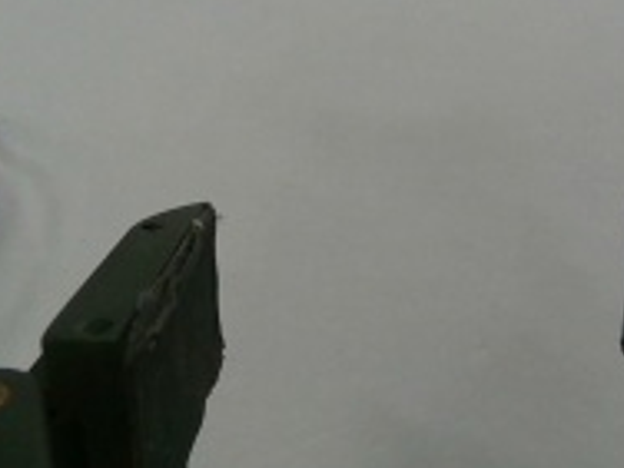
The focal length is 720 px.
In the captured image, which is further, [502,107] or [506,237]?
[502,107]

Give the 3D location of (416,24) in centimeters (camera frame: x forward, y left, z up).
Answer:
(21.3, -3.2, 6.3)

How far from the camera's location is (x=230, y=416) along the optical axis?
0.519 ft

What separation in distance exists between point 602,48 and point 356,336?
0.113m

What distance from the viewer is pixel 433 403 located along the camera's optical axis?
155mm

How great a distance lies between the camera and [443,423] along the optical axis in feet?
0.500

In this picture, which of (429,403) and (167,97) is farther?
(167,97)

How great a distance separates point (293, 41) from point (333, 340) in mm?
96

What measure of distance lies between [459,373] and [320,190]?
5.9cm

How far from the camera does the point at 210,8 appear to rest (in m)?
0.225

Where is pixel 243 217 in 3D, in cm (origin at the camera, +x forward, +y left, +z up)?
(18.4, 1.7, 0.4)

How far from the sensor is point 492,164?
0.185 m

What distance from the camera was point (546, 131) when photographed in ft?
0.617

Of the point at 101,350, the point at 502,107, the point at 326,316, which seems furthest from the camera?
the point at 502,107

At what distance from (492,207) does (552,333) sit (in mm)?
35

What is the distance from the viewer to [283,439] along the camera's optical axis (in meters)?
0.154

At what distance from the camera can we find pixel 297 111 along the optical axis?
0.657 feet

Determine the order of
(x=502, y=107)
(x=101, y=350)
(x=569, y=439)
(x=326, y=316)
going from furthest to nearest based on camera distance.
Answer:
(x=502, y=107), (x=326, y=316), (x=569, y=439), (x=101, y=350)

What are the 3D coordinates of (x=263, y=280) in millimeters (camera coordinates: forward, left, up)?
(174, 11, -11)

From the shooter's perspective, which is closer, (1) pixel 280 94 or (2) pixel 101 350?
(2) pixel 101 350

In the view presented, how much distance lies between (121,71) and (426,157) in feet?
0.309

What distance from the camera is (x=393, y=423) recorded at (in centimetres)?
15.4

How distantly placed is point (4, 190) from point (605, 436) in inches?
6.28
